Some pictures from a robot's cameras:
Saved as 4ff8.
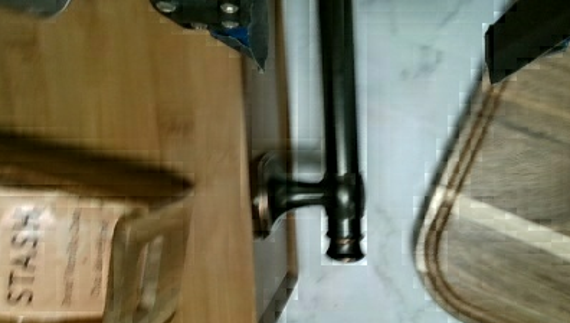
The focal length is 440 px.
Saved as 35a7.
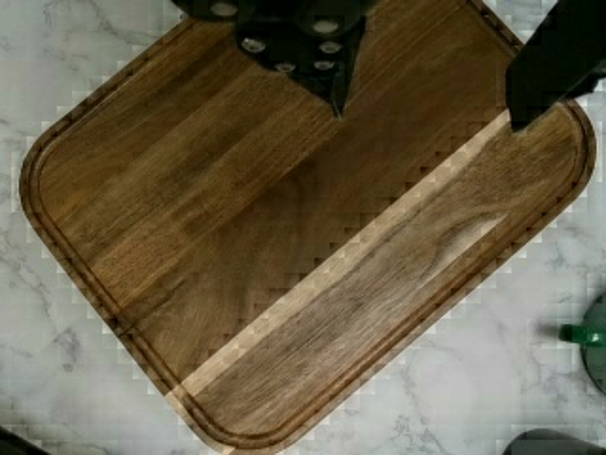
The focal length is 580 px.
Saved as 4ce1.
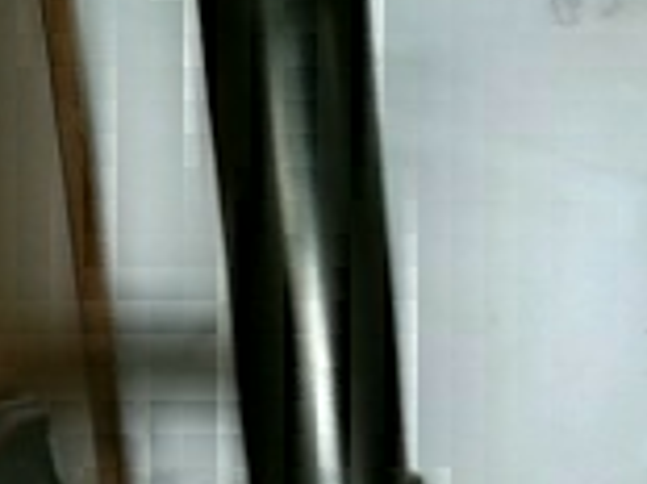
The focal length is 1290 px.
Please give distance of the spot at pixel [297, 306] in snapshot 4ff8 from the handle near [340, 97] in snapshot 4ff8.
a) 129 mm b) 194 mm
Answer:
b
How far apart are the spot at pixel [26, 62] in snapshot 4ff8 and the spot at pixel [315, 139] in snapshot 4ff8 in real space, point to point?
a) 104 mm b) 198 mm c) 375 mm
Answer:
b
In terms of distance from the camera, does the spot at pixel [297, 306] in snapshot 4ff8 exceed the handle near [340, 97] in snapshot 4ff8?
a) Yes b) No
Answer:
a
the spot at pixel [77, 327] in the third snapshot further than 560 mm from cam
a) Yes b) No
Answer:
b
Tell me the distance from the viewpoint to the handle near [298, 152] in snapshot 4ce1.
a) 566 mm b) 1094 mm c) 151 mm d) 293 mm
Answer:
c
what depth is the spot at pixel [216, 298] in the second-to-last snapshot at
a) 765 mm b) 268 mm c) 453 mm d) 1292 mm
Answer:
c
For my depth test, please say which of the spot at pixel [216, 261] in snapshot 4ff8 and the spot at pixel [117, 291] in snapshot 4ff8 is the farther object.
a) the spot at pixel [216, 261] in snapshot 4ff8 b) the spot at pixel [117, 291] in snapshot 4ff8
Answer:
a
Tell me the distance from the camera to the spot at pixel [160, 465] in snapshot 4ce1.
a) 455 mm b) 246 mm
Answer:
b
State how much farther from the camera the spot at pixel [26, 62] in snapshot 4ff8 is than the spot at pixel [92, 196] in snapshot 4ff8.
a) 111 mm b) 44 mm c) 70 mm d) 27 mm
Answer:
b
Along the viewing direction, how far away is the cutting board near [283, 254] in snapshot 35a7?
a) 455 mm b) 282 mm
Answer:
a
